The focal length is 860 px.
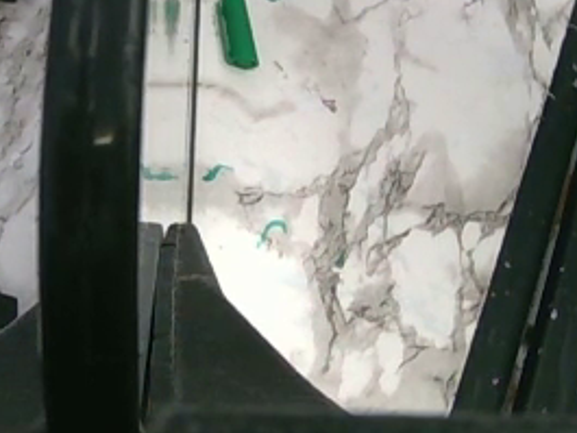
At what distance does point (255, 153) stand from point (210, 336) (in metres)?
0.29

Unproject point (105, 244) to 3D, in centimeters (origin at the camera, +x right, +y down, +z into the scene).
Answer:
(-1.5, 0.2, 7.0)

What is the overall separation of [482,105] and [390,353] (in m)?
0.15

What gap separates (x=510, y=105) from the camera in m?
0.47

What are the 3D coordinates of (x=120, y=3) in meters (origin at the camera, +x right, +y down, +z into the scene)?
(-0.014, -0.018, 0.068)

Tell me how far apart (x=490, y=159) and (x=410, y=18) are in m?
0.09

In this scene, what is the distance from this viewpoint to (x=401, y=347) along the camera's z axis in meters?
0.39

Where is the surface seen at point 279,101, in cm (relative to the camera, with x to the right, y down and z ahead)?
(-0.5, -5.5, 40.2)

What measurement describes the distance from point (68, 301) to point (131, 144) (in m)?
0.01

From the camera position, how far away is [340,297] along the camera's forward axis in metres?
0.38

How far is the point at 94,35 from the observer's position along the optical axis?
68 millimetres

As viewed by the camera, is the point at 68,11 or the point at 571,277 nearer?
the point at 68,11

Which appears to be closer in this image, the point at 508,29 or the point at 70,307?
the point at 70,307

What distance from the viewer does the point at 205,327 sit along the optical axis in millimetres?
100

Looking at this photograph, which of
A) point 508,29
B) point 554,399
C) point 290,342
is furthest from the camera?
point 508,29

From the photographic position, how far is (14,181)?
1.083 feet

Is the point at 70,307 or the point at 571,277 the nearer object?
the point at 70,307

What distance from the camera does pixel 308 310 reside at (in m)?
0.38

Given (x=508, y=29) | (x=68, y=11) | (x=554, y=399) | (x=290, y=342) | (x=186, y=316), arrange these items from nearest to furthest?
(x=68, y=11), (x=186, y=316), (x=290, y=342), (x=554, y=399), (x=508, y=29)

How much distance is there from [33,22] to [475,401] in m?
0.26

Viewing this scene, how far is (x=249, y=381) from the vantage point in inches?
3.35

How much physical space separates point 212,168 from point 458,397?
0.15 metres

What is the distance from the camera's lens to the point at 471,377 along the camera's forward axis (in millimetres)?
405
